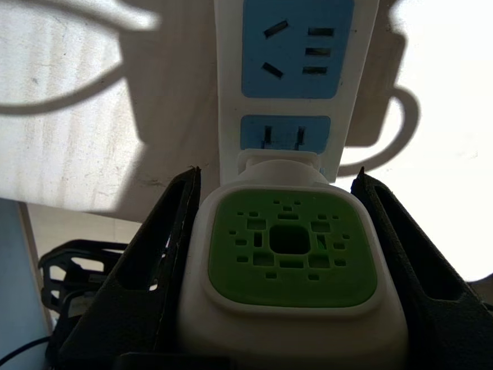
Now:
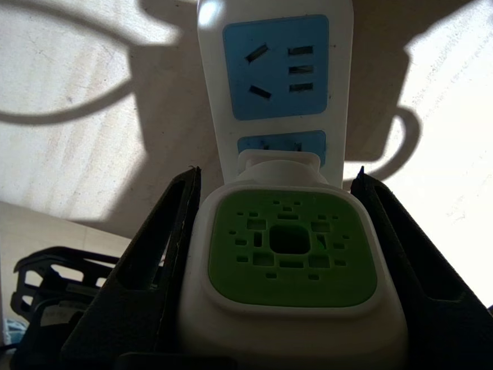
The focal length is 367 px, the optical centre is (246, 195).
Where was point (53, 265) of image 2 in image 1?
[73, 258]
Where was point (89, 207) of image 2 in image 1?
[80, 192]
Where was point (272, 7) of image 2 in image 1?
out of view
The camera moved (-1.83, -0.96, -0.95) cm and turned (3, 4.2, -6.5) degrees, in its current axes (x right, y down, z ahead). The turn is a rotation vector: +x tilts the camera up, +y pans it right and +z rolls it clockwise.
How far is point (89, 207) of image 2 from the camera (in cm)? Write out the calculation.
In image 1: (80, 192)
Lens distortion: small
With the camera's turn undone = (80, 192) rotated by (-3, -4.2, 6.5) degrees = (47, 190)
Shift in x = 47 - 89 = -42 px
Pixels from centre = 47 - 246 = -199 px
Depth = (focal length * move right - pixels from centre * move ahead) / shift = (367 * (-1.83) - (-199) * (-0.95)) / (-42) = (-671.61 - 189.05) / (-42) = -860.66 / (-42) = 20.5 cm
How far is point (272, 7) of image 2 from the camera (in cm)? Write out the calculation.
In image 1: out of view, so can't triangulate
Estimated depth ~ 11.3 cm
